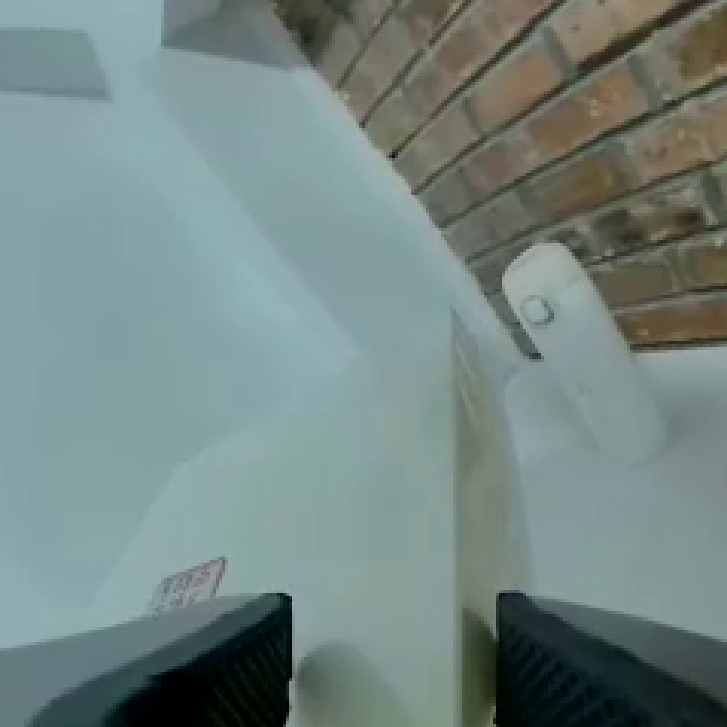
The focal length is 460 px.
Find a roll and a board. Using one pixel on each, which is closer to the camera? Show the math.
Roll: at (579, 348), depth ≈ 34.5 cm
Board: at (363, 530), depth ≈ 13.9 cm
Depths: 13.9 < 34.5
Closer: board
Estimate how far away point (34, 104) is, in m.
0.556
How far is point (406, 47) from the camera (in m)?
0.465
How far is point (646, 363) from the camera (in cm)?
50.1
